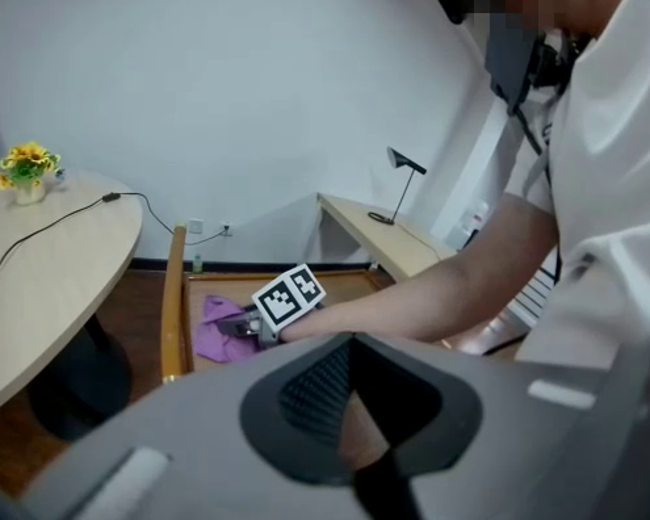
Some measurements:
Give the pixel coordinates of any cloth. If something is missing from the image, reply "N/A".

217,332

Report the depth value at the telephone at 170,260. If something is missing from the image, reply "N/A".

N/A

